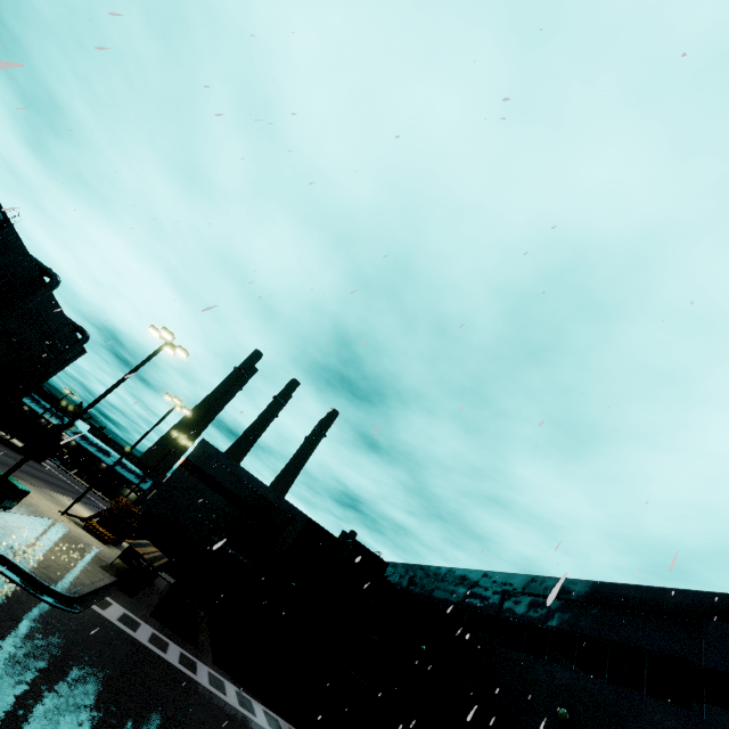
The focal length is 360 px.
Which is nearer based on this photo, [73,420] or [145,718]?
[145,718]

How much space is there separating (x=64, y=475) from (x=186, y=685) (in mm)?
68791

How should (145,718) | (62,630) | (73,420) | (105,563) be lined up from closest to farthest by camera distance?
(145,718) < (62,630) < (73,420) < (105,563)

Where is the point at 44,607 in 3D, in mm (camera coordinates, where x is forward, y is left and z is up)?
(10422, 9135, -6953)

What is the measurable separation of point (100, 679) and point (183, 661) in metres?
6.72

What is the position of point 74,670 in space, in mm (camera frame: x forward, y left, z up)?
(8438, 6710, -7080)

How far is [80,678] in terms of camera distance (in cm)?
829

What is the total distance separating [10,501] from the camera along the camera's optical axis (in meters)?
15.6

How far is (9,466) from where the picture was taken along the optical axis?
30.7m

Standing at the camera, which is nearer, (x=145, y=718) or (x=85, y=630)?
(x=145, y=718)

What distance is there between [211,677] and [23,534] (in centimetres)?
932

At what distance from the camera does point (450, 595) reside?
2495cm

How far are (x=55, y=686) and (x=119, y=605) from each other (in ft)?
31.3

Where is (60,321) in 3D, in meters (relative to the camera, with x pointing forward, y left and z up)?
(48.75, 40.60, 5.71)

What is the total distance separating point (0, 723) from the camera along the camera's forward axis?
5.64 m

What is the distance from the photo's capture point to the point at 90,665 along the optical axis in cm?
911

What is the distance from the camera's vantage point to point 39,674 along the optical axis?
292 inches

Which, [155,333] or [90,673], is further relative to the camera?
[155,333]

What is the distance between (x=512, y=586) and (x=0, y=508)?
25147mm

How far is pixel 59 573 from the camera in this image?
12.9 metres

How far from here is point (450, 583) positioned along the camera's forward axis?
84.5 ft

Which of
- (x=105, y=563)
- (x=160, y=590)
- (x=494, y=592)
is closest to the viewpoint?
(x=105, y=563)

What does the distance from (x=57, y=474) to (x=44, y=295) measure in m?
30.4
